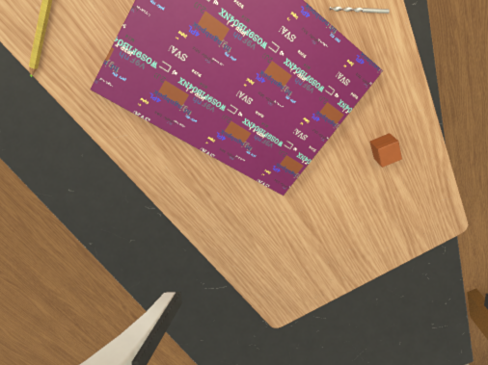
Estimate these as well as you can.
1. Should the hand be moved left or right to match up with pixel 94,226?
left
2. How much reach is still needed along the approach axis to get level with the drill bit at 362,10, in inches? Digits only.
12.0
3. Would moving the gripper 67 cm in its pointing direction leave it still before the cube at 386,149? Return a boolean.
False
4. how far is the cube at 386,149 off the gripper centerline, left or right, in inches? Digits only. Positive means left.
-3.7
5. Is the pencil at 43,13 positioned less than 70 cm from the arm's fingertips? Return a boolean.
True
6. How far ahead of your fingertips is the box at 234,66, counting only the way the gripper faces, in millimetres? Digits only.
267
